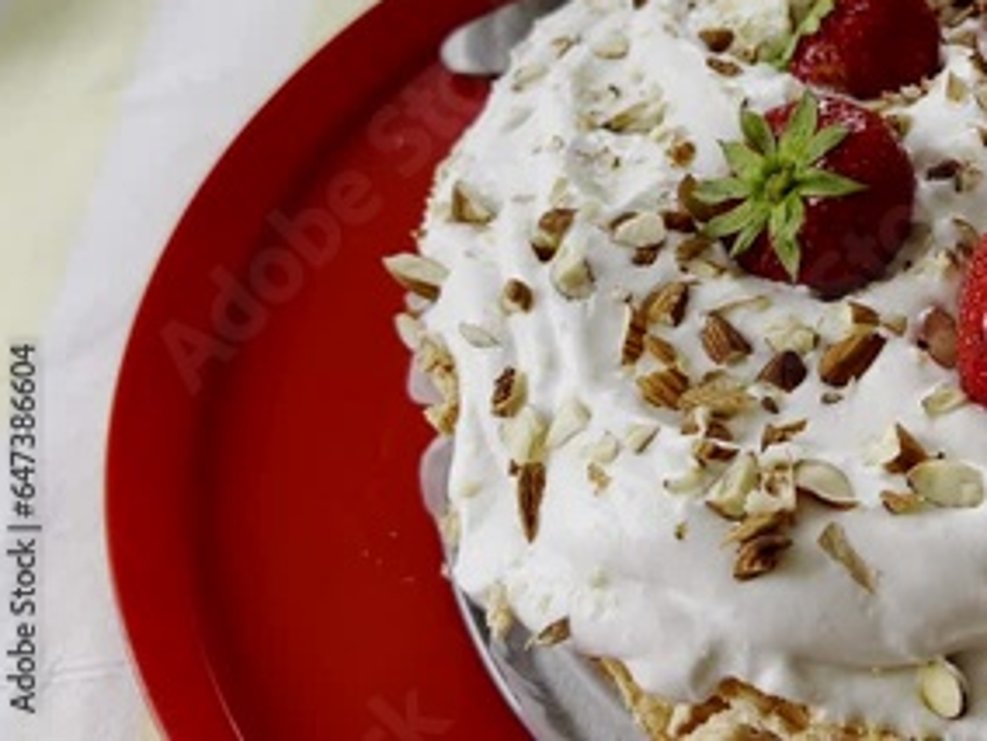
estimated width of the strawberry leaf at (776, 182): 2.9 centimetres
